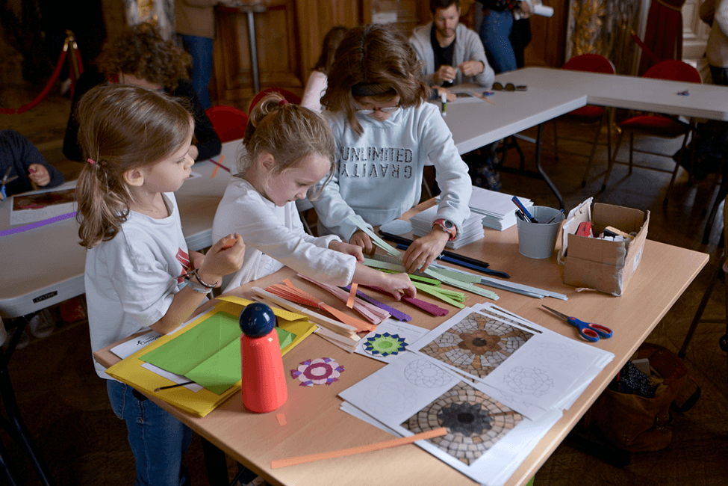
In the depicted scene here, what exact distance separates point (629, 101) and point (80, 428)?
2.93 meters

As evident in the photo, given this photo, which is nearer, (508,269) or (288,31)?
(508,269)

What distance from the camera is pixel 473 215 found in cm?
167

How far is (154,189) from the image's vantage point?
1.24 meters

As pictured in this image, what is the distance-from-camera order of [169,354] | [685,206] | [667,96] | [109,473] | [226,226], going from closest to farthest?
[169,354] → [226,226] → [109,473] → [667,96] → [685,206]

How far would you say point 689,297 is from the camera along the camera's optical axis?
105 inches

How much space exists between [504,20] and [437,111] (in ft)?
8.83

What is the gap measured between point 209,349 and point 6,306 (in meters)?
0.58

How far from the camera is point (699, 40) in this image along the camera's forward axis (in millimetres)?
5773

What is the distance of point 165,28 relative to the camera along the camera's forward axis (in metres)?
4.68

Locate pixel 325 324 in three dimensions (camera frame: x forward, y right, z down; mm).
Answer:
(1211, -80, 173)

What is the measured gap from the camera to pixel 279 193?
1395mm

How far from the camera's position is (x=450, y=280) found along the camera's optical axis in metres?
1.38

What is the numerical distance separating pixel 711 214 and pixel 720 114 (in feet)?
2.14

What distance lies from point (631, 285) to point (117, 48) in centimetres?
193

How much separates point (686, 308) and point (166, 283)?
2327 millimetres

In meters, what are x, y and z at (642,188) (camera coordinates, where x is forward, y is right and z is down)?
(3.94, 1.91, -0.38)

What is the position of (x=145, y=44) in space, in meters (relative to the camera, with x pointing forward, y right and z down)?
(2.12, -0.81, -0.73)

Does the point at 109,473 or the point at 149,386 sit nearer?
the point at 149,386

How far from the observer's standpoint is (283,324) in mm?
1226

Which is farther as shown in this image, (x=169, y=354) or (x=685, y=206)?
(x=685, y=206)

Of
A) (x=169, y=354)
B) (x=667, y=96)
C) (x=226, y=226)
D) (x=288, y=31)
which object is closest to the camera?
(x=169, y=354)

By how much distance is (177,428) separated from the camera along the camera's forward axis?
1302mm
